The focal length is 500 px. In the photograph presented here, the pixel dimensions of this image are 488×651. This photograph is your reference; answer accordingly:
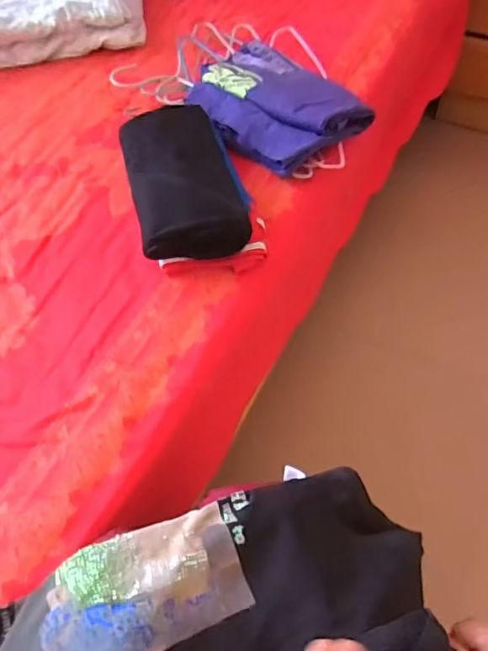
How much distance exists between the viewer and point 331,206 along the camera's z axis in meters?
0.784

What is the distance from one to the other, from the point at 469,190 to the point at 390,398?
2.006 feet

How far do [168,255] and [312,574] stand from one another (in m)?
0.364

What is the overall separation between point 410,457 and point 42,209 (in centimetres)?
95.5

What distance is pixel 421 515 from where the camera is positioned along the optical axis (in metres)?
1.138

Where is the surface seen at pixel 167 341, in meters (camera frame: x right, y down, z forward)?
(-0.085, 0.018, 0.549)

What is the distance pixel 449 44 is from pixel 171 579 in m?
1.300

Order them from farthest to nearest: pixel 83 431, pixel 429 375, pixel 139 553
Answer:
pixel 429 375 > pixel 83 431 > pixel 139 553

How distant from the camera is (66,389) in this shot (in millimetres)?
513

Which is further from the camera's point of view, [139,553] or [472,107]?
[472,107]

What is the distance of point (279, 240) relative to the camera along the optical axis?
655mm

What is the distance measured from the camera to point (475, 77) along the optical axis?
1394 mm

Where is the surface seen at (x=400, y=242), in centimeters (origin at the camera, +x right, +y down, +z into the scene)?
(38.7, -20.5, 123.7)

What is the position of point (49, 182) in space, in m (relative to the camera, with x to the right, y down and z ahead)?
(-0.286, -0.209, 0.732)

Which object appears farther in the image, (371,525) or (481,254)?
(481,254)

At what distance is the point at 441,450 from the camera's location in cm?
115.3

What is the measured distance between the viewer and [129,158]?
2.278ft

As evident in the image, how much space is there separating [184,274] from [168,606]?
361mm

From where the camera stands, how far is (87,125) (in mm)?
813

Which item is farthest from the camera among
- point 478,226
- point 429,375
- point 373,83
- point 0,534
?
point 478,226

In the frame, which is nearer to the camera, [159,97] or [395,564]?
[395,564]

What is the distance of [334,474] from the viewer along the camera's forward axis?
0.474 meters

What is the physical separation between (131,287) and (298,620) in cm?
39.0
